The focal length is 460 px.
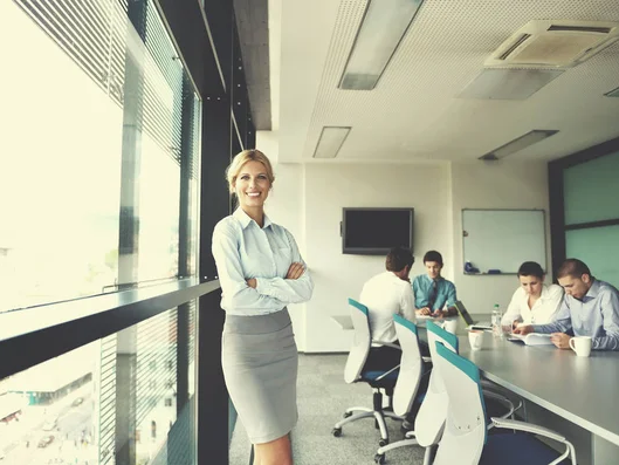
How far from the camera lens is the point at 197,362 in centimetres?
248

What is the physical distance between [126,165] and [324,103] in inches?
135

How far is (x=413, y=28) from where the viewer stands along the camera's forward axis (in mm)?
3165

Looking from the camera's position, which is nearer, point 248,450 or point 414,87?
point 248,450

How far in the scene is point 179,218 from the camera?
96.6 inches

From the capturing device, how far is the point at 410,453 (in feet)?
11.2

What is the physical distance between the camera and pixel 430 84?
13.6 ft

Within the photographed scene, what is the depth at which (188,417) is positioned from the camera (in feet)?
8.36

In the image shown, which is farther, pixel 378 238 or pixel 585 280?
pixel 378 238

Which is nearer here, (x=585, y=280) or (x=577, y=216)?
(x=585, y=280)

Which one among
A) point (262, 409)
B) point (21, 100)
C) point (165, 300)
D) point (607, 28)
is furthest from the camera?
point (607, 28)

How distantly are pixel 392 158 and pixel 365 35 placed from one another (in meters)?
4.07

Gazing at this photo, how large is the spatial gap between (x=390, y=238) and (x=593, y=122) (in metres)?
3.11

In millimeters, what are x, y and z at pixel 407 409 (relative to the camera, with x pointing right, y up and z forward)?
(669, -1202, 3095)

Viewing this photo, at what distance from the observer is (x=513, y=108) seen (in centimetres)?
478

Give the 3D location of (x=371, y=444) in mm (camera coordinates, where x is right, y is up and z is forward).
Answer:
(493, -1682, 3615)

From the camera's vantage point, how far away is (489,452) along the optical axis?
2.03 meters

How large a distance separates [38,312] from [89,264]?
1.64 ft

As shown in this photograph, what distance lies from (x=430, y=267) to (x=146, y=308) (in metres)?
4.52

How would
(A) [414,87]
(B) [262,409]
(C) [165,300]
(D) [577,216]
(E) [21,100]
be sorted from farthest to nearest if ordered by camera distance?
1. (D) [577,216]
2. (A) [414,87]
3. (B) [262,409]
4. (C) [165,300]
5. (E) [21,100]

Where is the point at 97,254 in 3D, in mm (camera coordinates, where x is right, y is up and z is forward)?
(-605, -64, 1304)

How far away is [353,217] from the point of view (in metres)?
7.15

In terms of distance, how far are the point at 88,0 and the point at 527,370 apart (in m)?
2.56
